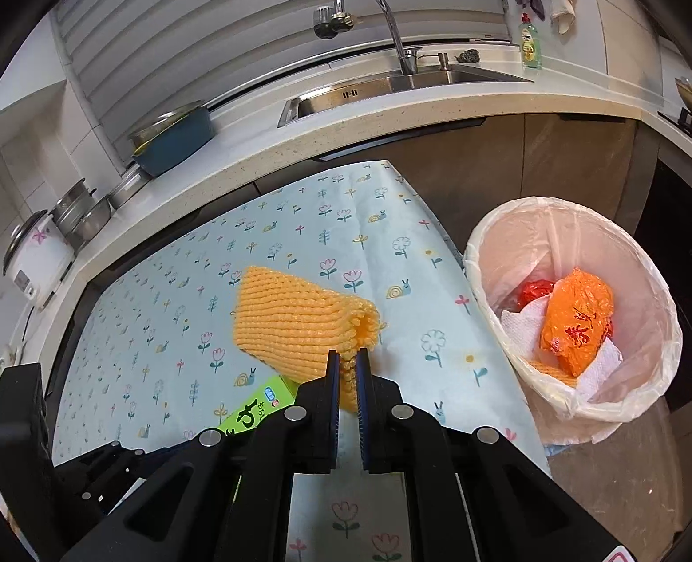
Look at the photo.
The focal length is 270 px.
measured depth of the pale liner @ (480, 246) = 22.2 centimeters
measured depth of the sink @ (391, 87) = 70.7 centimeters
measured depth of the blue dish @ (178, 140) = 58.0 centimeters
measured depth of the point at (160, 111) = 70.5 centimeters
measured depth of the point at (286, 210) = 34.7 centimeters
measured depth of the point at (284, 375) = 16.5 centimeters
